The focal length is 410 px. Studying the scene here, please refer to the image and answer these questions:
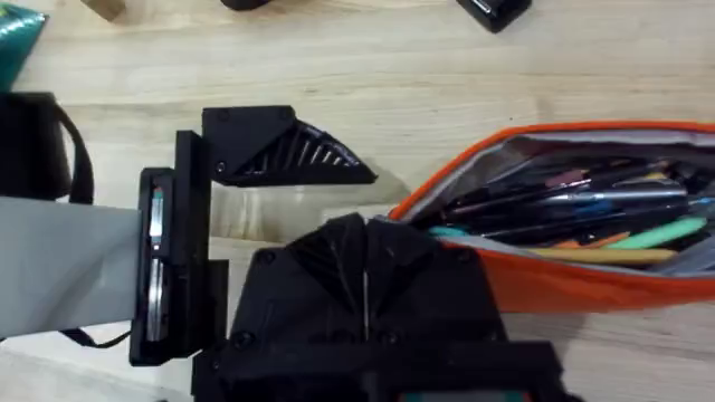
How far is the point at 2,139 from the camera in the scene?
20.2cm

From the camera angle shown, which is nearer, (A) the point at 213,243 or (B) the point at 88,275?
(B) the point at 88,275

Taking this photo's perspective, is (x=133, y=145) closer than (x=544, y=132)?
No

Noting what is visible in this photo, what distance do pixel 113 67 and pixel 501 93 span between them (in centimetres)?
43.8

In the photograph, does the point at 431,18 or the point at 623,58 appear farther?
the point at 431,18

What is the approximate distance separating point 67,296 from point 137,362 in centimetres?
4.7

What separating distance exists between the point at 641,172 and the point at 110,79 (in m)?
0.54

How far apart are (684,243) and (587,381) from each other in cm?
10.7

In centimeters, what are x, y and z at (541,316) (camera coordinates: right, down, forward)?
(12.5, 8.6, 28.7)

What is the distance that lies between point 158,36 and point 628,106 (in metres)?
0.48

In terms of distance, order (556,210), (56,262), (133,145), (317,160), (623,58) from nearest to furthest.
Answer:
(56,262) → (317,160) → (556,210) → (623,58) → (133,145)

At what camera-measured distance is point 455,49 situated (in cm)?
35.5

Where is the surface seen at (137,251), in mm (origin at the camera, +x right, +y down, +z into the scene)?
(-115, 29, 208)

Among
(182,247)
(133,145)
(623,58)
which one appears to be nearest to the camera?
(182,247)

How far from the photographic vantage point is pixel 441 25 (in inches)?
14.37

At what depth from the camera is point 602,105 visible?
0.31 metres

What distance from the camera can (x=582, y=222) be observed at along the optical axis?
25.9 centimetres

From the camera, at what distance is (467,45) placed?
35.3cm

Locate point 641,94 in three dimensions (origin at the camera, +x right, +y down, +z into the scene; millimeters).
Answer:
(207, -75, 302)

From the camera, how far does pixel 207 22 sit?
45.3 centimetres

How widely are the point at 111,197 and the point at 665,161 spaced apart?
0.49 m

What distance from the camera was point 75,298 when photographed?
183 mm

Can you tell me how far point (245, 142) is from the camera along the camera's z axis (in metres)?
0.23
